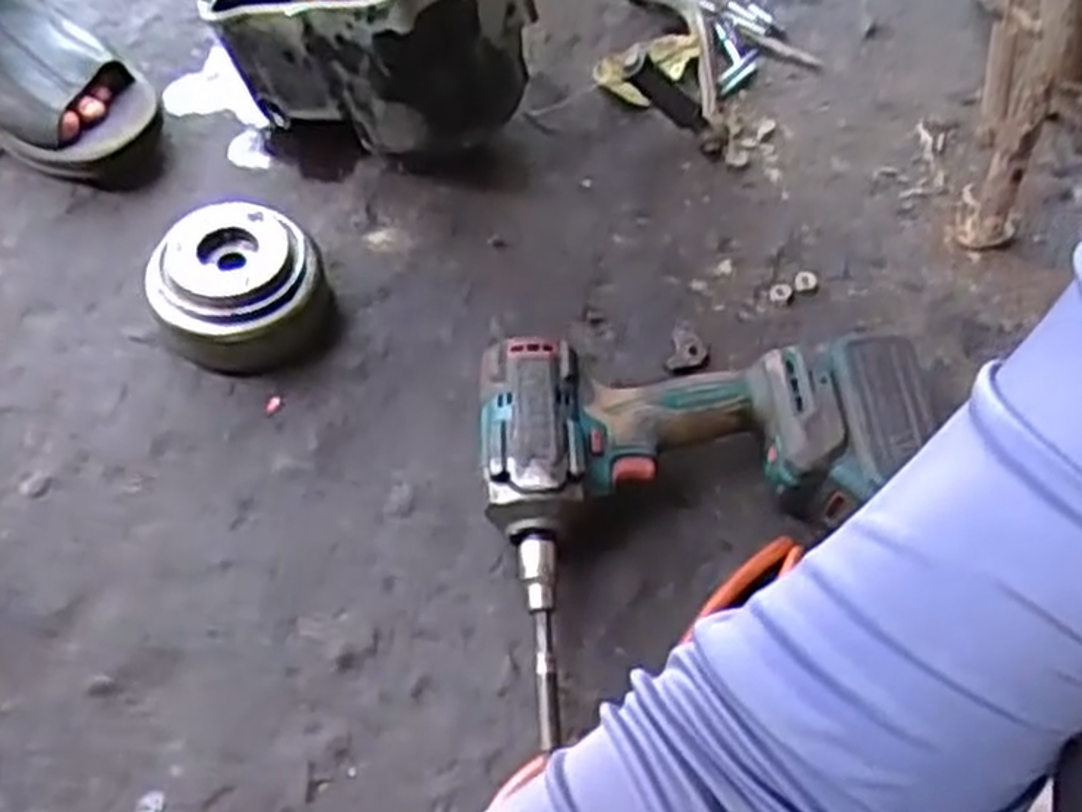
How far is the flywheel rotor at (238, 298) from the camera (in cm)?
68.1
